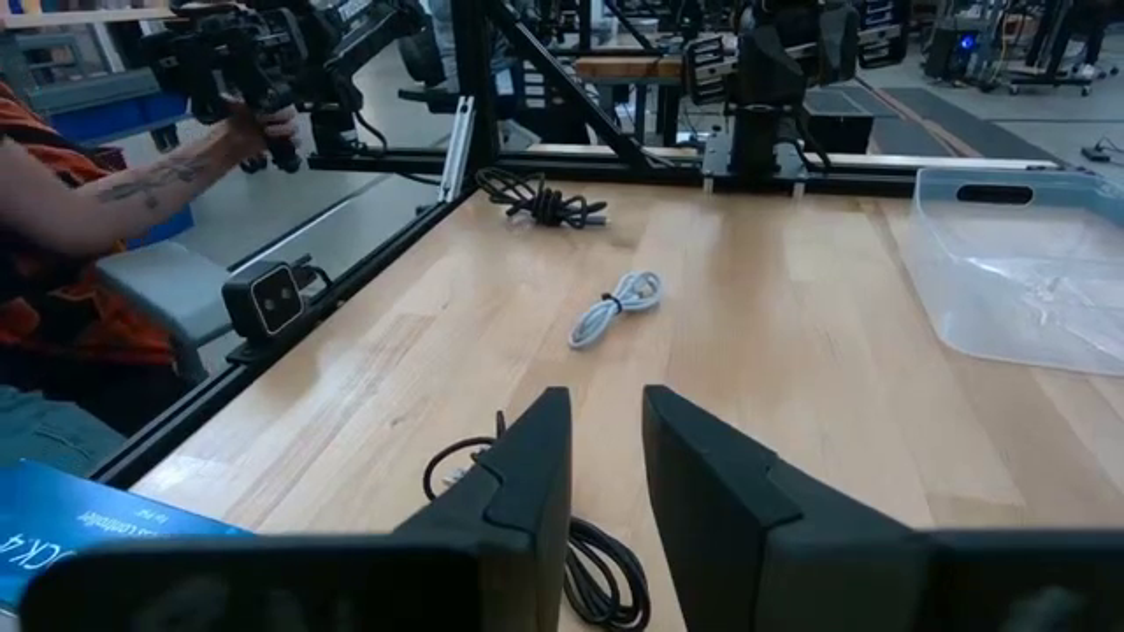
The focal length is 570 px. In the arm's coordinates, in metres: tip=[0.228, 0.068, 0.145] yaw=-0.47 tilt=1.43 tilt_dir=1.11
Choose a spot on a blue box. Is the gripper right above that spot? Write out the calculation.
Blue box: at (64, 515)
Going straight down, the gripper lands: below the image
Gap right in the image ≈ -0.207 m
Gap up in the image ≈ 0.066 m
Image right, in the arm's axes = (cos(yaw), sin(yaw)) = (cos(-0.47), sin(-0.47)) = (0.892, -0.453)
Image up, in the arm's axes = (-sin(yaw), cos(yaw)) = (0.453, 0.892)
Move = gap right * image right + gap up * image up = -0.207 * (0.892, -0.453) + 0.066 * (0.453, 0.892) = (-0.155, 0.153) m
Target = tip + move = (0.228, 0.068) + (-0.155, 0.153) = (0.073, 0.221) m
Distance to move = sqrt((-0.155)^2 + 0.153^2) = 0.218 m
Lined up (within 0.02 m)? 0.218 >= 0.02, so no
